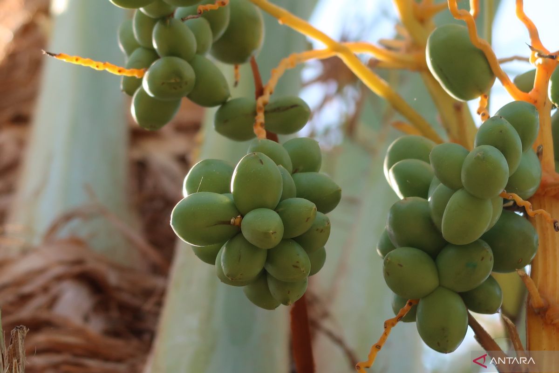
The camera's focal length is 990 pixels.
**Question:** How far is the green date fruit at pixel 458,62 to the spot at pixel 558,201? Write numbers in words.
**Answer:** seven centimetres

**Question:** What's the spatial distance between the date palm fruit bunch at pixel 260,217 and the cluster of green dates at pixel 459,222? Write numbers in words.
**Answer:** seven centimetres

**Question:** Find the depth of the date palm fruit bunch at pixel 260,217. Write numbers in words.
**Answer:** thirty-five centimetres

**Question:** Which is closer to the camera if you compare the cluster of green dates at pixel 459,222 and the green date fruit at pixel 458,62?
**Answer:** the cluster of green dates

